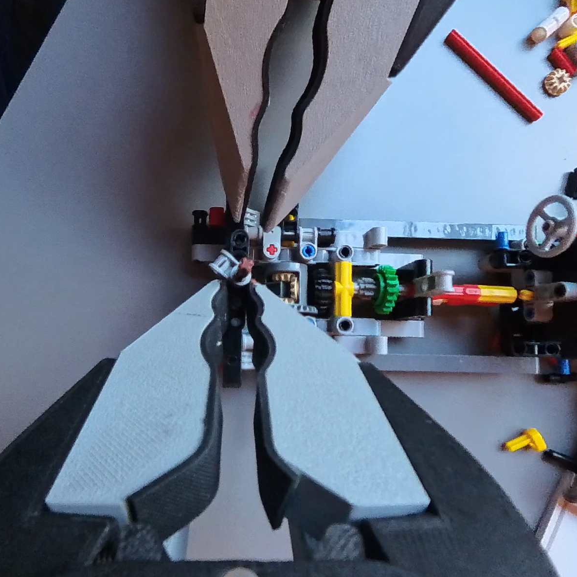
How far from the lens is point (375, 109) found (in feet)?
0.712

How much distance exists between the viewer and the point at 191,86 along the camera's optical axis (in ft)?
0.655

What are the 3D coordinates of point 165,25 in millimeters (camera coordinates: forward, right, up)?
(200, -64, 129)

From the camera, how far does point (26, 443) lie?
0.065 metres

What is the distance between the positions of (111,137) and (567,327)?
223 millimetres

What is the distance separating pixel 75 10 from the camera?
0.192 m

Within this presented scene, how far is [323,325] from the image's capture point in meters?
0.178

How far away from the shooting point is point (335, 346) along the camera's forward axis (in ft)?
0.337

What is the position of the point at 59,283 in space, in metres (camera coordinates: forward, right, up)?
(0.177, -0.112, 0.002)

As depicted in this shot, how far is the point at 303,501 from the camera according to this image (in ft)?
0.217

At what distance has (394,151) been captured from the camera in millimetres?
216

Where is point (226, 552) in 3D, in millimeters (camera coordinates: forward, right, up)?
(178, -31, -130)

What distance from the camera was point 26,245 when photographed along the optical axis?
17.5 centimetres
